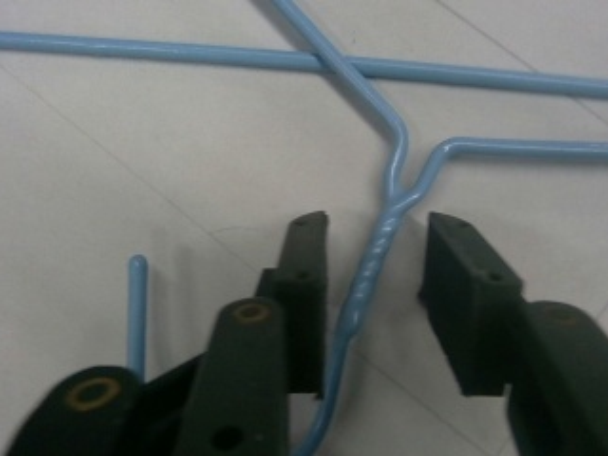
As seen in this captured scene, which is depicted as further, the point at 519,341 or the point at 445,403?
the point at 445,403

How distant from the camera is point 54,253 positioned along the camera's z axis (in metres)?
0.119

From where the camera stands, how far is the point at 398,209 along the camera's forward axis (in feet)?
0.354

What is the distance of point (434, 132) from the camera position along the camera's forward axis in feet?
0.366

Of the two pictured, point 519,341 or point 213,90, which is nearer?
point 519,341

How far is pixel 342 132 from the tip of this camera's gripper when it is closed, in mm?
34

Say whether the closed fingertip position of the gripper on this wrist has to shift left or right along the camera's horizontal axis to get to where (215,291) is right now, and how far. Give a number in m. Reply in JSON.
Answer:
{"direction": "left", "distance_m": 0.042}

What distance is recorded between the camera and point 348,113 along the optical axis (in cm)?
11.4

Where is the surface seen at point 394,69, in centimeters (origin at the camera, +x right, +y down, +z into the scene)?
(2.5, -4.4, 11.2)

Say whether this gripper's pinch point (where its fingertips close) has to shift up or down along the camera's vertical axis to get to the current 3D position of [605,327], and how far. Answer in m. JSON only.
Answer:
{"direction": "down", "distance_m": 0.020}

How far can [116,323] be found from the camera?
116mm

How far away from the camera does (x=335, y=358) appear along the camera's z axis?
4.23 inches

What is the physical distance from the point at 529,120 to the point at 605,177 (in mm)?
26

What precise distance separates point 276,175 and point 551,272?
79 mm

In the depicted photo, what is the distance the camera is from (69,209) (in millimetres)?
119

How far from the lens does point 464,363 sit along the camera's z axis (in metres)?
0.069

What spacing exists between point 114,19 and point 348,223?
89 millimetres

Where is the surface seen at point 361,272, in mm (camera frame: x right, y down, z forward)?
(15, 12, 108)

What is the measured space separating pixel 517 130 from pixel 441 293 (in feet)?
0.195

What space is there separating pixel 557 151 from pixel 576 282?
0.036 m

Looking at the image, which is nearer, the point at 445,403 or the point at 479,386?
the point at 479,386

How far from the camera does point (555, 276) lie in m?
0.105

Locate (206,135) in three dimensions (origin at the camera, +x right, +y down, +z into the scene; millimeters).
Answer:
(-27, -26, 117)

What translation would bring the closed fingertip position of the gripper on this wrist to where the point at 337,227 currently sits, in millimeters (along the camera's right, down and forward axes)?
(-9, -7, 1)
